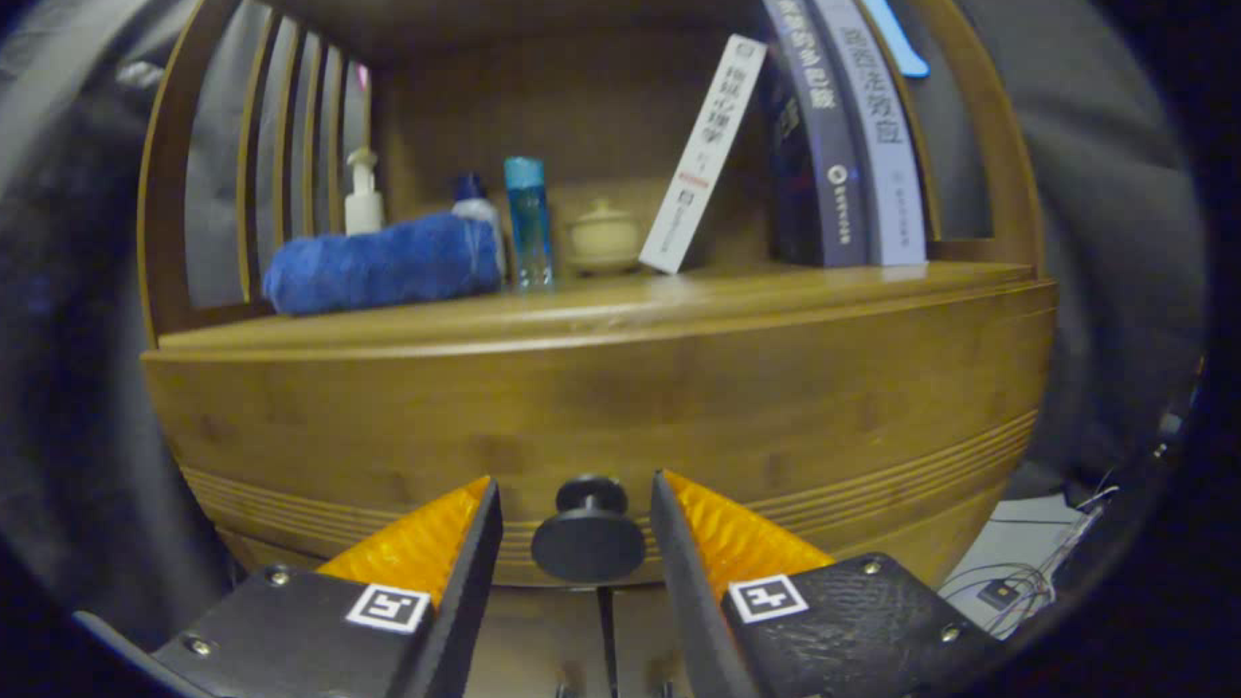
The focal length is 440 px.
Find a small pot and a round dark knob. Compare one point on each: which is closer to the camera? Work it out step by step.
Small pot: pixel (603, 232), depth ≈ 41.3 cm
Round dark knob: pixel (586, 545), depth ≈ 12.4 cm
Comparison: 12.4 < 41.3
Closer: round dark knob
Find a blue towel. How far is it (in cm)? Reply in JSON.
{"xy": [425, 259], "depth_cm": 28.8}
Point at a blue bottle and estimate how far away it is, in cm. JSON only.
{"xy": [527, 196], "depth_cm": 43.1}
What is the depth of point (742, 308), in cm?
16.2
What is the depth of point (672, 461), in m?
0.16
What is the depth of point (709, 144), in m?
0.32
